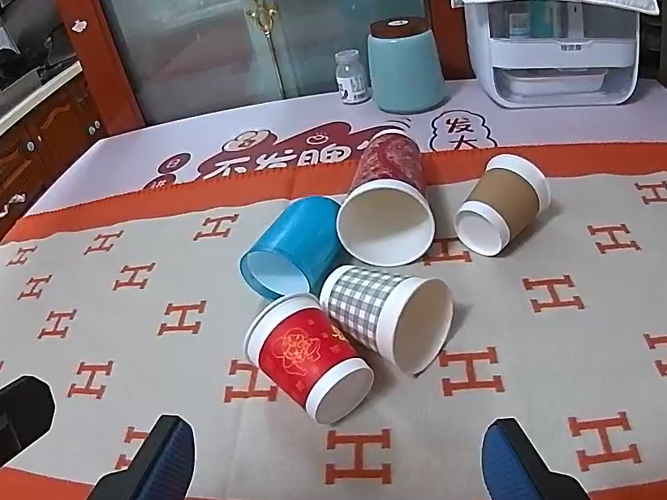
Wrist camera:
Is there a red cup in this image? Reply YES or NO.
YES.
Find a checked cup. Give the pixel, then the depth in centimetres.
(x=385, y=314), 36 centimeters
